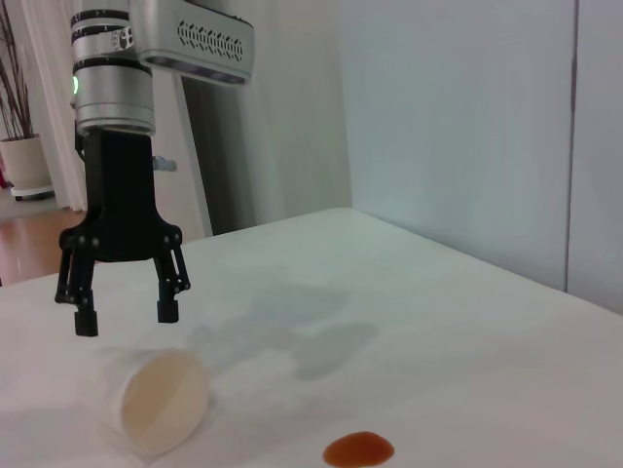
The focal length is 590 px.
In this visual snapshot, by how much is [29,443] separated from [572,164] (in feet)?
1.793

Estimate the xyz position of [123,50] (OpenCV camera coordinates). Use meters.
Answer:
(-0.127, -0.121, 0.389)

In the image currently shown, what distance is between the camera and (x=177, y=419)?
446mm

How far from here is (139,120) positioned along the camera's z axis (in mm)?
410

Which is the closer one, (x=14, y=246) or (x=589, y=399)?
(x=589, y=399)

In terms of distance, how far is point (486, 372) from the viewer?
497mm

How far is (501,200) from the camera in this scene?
2.269 feet

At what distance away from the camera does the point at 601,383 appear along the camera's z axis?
1.544 feet

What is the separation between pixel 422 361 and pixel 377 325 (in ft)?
0.267

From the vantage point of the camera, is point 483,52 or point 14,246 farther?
point 14,246

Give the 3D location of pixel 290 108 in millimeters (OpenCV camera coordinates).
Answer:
(-79, -368, 1707)

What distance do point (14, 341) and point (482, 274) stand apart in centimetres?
51.9

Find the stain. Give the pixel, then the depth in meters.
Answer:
[358,449], 0.409 meters

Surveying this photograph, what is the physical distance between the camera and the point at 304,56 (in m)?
1.571

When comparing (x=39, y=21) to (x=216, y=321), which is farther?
(x=39, y=21)

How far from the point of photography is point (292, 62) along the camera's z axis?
1634 mm

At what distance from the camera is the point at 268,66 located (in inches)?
69.83

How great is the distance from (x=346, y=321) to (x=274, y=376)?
11.7 cm
